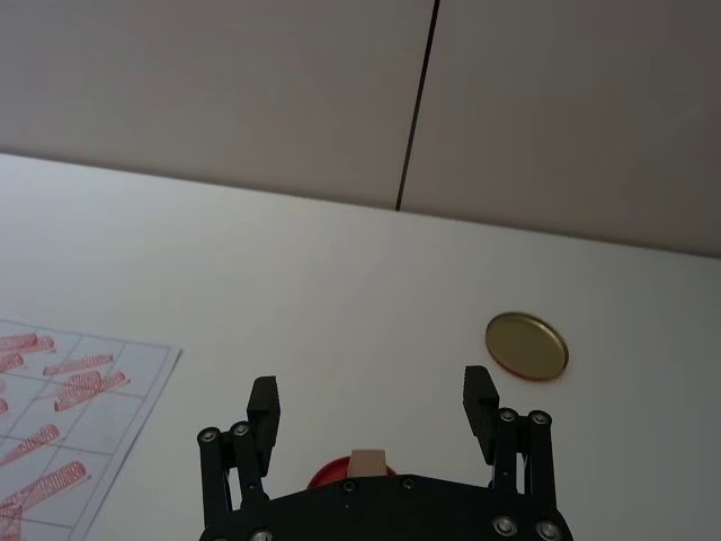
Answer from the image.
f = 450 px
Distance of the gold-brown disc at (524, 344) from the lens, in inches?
13.2 inches
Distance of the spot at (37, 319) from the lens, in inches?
12.5 inches
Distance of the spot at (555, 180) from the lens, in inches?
16.0 inches
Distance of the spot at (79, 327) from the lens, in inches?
12.4 inches
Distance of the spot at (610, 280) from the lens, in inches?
15.5 inches
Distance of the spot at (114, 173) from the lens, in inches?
17.2 inches
